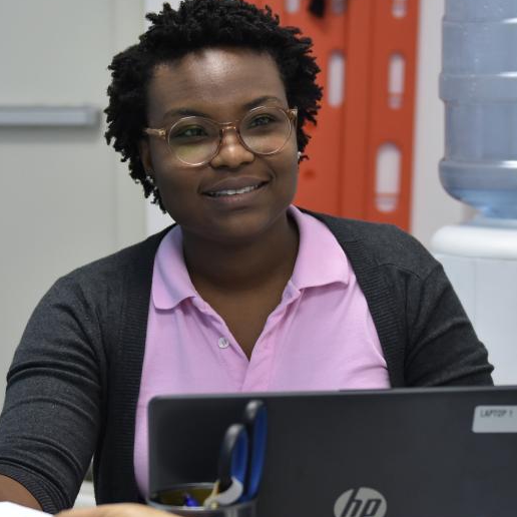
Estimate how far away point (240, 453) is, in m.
1.135
